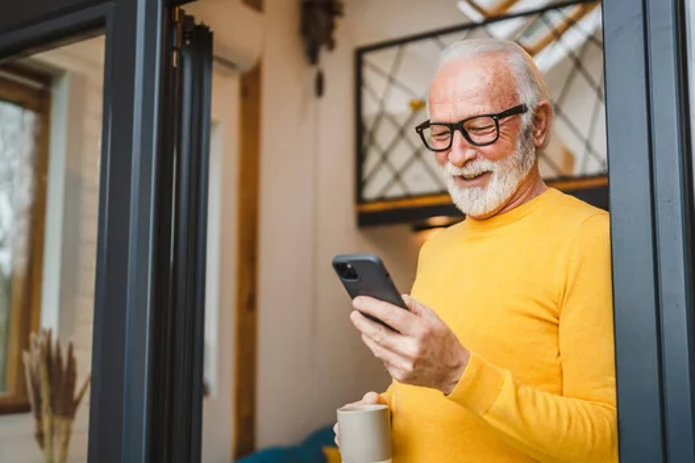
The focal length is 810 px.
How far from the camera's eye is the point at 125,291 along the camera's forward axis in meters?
1.34

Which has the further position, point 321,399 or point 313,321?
point 313,321

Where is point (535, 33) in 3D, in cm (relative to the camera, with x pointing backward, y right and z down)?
(-143, 33, -35)

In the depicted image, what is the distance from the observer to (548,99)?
1220 millimetres

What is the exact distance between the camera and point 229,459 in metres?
2.76

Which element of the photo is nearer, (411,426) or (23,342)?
(411,426)

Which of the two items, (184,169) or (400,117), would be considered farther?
(400,117)

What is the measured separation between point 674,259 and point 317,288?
2508 millimetres

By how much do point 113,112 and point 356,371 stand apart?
0.78 metres

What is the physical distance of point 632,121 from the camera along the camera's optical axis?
0.95 meters

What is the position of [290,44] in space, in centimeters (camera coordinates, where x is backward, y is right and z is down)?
(-349, -25, -81)

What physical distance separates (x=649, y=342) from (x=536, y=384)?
0.22 meters

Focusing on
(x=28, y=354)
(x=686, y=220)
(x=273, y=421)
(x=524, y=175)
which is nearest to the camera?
(x=686, y=220)

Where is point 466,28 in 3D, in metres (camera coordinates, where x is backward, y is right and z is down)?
(-1.64, 0.24, -0.41)

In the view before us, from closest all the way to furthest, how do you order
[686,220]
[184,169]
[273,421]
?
[686,220]
[184,169]
[273,421]

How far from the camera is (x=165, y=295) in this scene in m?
1.35

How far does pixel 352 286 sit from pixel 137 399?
0.51 m

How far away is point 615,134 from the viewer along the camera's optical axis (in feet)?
3.16

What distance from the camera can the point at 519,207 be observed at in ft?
3.89

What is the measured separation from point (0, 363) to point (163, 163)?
791 mm

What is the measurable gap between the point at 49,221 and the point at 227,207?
4.10ft

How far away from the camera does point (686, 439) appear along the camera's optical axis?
886mm

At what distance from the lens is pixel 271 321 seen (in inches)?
129
